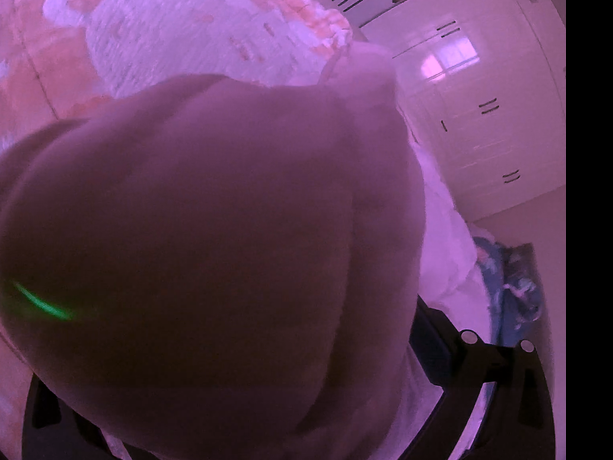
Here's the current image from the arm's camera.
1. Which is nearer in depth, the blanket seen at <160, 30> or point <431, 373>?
Point <431, 373>.
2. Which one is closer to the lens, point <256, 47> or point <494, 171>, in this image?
Point <256, 47>.
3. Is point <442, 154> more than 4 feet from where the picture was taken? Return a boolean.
True
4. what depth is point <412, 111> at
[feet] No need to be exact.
6 feet.
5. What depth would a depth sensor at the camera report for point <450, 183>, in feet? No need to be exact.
7 feet.
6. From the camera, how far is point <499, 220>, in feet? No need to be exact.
6 feet.
